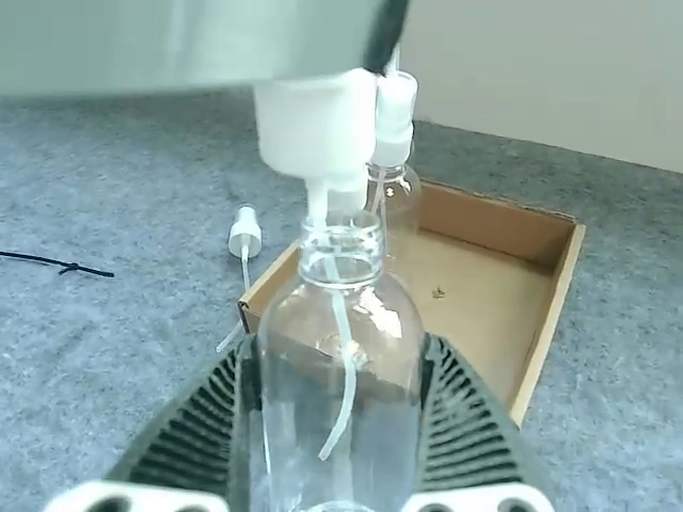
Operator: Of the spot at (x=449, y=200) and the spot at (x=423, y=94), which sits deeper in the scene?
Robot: the spot at (x=423, y=94)
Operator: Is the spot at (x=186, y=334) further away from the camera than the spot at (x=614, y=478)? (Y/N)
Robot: Y
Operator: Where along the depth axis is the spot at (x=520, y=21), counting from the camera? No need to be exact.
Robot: 40 cm
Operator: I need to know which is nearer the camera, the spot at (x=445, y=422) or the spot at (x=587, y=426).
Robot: the spot at (x=445, y=422)
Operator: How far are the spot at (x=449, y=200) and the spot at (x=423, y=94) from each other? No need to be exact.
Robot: 19 cm
